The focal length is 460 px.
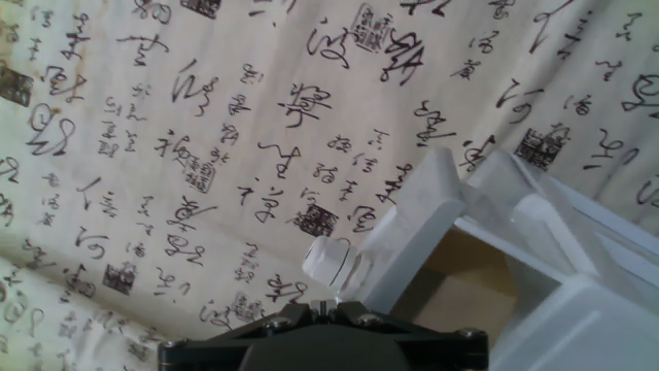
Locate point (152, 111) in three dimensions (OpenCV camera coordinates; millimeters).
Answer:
(-159, -62, 415)

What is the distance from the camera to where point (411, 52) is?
0.367 meters

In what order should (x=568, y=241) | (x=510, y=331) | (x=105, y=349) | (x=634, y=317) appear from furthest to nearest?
1. (x=105, y=349)
2. (x=568, y=241)
3. (x=510, y=331)
4. (x=634, y=317)

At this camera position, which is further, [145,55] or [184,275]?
[184,275]

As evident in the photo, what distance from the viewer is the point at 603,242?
0.299 m

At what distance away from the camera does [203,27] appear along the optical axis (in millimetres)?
382

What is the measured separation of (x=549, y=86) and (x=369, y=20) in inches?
5.88

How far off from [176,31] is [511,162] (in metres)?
0.290

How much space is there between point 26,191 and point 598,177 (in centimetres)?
52.8

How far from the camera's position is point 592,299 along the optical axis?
20.7 centimetres

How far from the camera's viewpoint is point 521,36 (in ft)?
1.154

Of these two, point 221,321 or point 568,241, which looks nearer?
point 568,241

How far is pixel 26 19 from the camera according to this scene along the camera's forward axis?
399 mm

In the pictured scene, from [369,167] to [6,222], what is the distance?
1.238ft

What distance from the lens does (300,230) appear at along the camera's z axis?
43.8cm

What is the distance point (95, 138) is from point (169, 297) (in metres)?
0.176

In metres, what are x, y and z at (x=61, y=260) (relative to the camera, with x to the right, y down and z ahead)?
(-0.283, 0.083, 0.488)

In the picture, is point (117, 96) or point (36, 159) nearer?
point (117, 96)

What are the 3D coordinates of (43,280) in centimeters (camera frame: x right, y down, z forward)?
(-29.4, 10.2, 47.5)

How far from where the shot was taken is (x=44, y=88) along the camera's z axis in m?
0.420

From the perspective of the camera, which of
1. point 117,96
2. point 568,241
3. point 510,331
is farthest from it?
point 117,96

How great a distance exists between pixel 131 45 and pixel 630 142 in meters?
0.417

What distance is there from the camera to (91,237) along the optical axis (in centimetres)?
47.3
